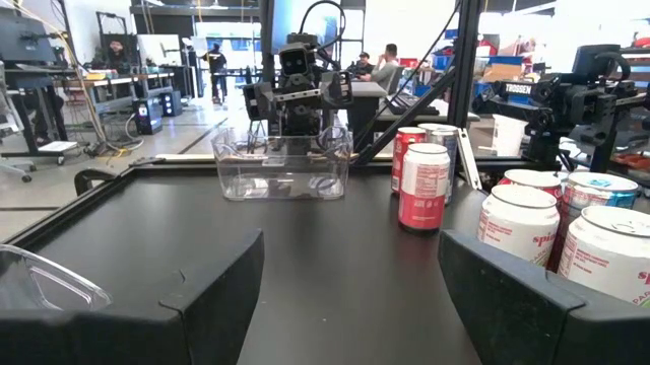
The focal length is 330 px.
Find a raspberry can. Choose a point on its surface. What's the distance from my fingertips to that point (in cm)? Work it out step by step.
Where the fingertips would meet: at (358, 243), depth: about 11.0 cm
Raspberry can: at (425, 176), depth: about 46.2 cm
Forward = object depth - fingertip depth = 46.2 - 11.0 = 35.2 cm
Right of the fingertips: about 12.7 cm
Down from the fingertips: about -3.2 cm
Total distance = sqrt(forward^2 + right^2 + down^2) = sqrt(35.2^2 + 12.7^2 + (-3.2)^2) = 37.6 cm
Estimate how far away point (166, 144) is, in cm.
298.7
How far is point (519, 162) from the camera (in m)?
0.810
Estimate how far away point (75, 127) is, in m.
2.764
